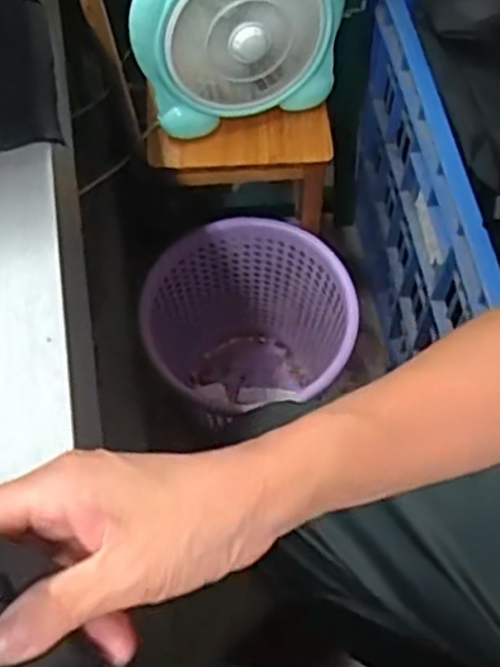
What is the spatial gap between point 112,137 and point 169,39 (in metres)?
0.28

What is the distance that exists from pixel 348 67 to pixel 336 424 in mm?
858

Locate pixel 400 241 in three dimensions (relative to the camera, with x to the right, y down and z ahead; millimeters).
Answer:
(215, -133, 1121)

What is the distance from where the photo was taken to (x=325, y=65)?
0.89 m

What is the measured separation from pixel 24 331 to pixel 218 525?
0.698ft

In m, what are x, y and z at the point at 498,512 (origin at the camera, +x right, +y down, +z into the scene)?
(0.158, 0.113, 0.523)

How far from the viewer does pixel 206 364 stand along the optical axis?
1.25 m

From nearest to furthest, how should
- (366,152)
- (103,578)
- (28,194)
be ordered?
(103,578) → (28,194) → (366,152)

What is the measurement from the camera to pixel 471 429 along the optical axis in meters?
0.37

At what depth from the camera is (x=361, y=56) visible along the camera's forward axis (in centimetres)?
107.1

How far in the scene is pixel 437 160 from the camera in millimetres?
882

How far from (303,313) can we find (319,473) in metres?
0.86

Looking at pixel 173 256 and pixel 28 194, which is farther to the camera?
pixel 173 256

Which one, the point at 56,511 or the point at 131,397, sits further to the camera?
the point at 131,397

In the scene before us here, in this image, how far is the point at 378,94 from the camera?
1.10 meters

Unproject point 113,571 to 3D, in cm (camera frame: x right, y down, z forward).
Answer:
(-5.2, 9.0, 31.0)

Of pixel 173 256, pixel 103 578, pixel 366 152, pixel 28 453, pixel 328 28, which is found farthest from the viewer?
pixel 366 152

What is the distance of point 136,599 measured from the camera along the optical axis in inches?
12.47

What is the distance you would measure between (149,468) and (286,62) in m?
0.67

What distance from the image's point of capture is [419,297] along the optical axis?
107.6 centimetres

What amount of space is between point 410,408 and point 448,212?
554 mm

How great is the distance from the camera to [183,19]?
83.6 centimetres

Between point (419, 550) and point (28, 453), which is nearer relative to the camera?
point (28, 453)
